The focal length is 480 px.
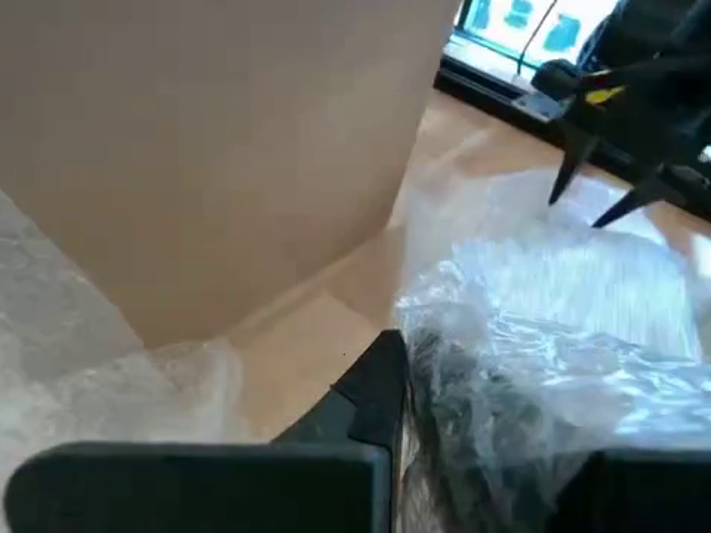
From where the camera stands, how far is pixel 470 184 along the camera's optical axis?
466mm

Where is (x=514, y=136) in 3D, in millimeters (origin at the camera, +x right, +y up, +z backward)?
(190, 155, -578)

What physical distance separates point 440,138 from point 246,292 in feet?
1.100

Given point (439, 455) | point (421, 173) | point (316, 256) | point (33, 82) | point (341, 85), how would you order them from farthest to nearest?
point (421, 173) → point (316, 256) → point (341, 85) → point (33, 82) → point (439, 455)

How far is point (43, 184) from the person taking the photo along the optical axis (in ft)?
0.478

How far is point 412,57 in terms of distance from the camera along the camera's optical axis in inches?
10.52

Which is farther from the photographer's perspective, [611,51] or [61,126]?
[611,51]

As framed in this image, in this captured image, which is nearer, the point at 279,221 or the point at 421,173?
the point at 279,221

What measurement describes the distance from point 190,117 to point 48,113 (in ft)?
0.163

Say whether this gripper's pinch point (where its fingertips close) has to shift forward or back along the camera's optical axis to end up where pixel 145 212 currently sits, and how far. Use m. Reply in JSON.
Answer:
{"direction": "forward", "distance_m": 0.076}

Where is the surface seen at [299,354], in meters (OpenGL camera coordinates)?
(-0.033, -0.053, -0.286)

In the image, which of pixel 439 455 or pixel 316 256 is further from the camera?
pixel 316 256

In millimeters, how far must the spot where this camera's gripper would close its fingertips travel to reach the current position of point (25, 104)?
120

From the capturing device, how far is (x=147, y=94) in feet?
0.510

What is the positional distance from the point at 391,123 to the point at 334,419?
25.6 cm

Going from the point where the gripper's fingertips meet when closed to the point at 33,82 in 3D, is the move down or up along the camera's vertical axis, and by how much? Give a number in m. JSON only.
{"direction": "up", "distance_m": 0.070}

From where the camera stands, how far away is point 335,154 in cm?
26.7

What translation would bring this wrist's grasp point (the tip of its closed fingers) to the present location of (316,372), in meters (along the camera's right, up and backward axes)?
(-0.032, -0.041, -0.170)

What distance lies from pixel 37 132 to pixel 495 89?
591 mm

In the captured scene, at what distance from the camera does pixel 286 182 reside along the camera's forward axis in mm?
246

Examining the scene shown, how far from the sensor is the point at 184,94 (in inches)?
6.56

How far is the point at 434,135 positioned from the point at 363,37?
1.054 ft

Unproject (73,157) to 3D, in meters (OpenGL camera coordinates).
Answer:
(-0.089, 0.034, -0.149)

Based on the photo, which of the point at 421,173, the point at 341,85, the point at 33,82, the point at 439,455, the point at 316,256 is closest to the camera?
the point at 439,455

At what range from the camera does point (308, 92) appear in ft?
0.715

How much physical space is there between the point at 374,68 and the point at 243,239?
110mm

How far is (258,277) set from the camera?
28.0cm
